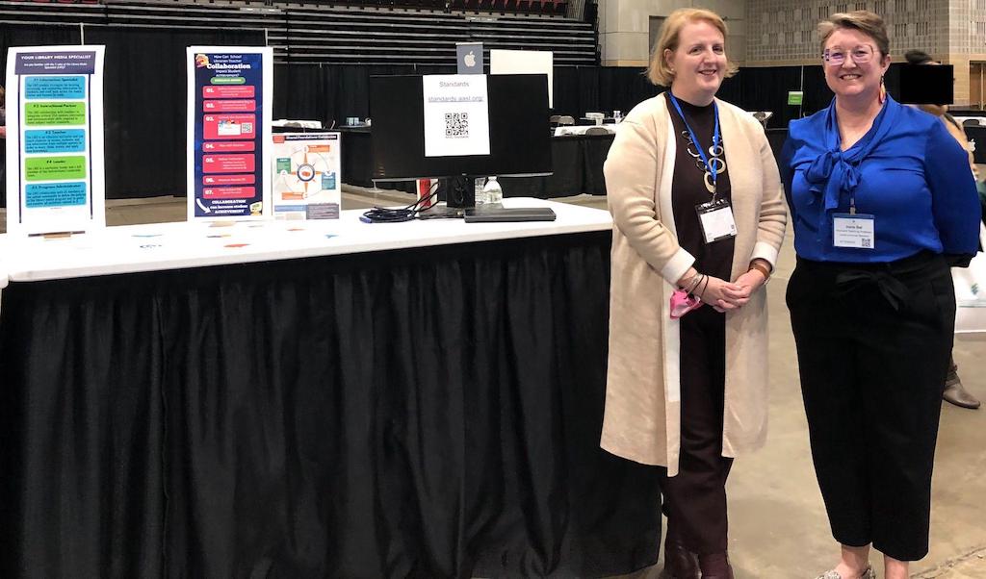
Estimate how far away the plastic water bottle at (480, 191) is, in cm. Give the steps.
Edges: (480, 177), (480, 205)
Actual span ≈ 8.1 cm
Span in pixels = 205 - 177 = 28 px
Focal length ≈ 940 px
Distance from the camera = focal length * actual span / span in pixels = 940 * 8.1 / 28 = 271.9 cm
